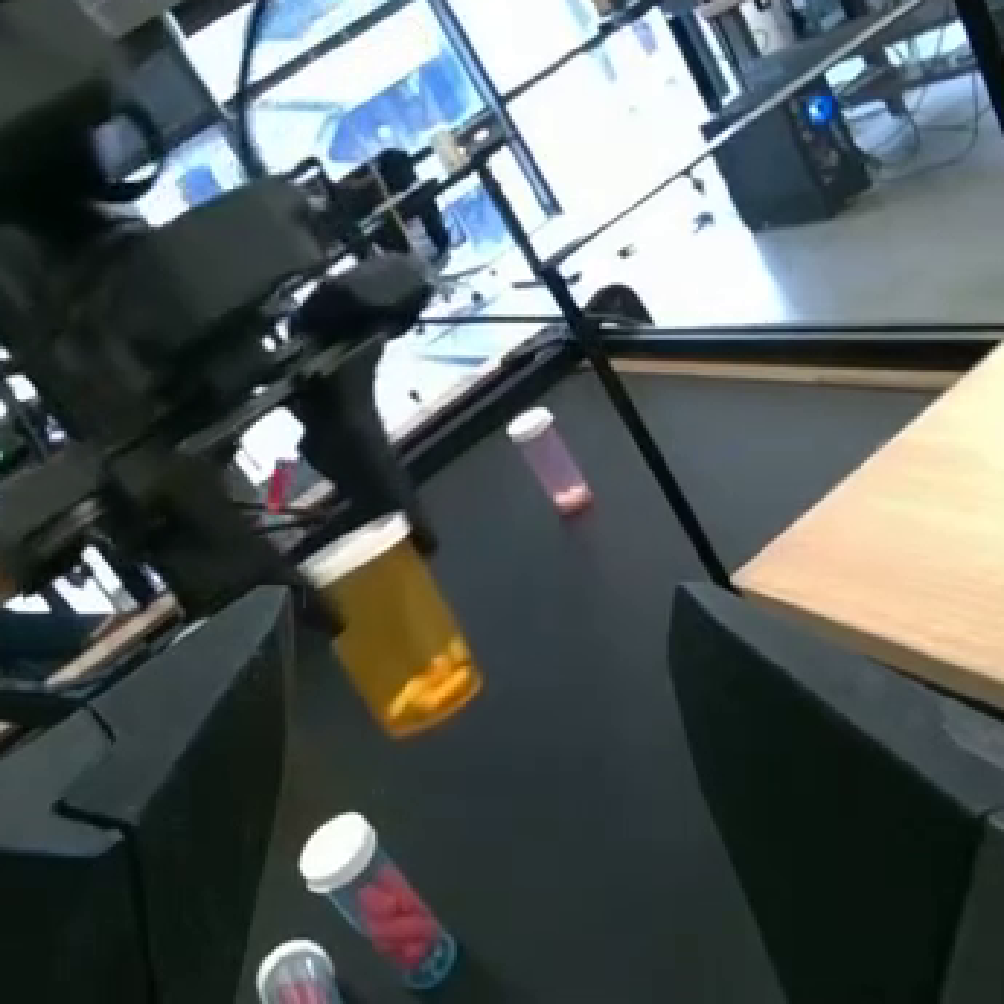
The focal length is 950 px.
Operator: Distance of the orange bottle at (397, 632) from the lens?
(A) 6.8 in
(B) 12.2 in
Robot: B
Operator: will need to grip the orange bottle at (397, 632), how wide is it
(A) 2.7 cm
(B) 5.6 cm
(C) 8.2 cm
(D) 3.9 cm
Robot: D
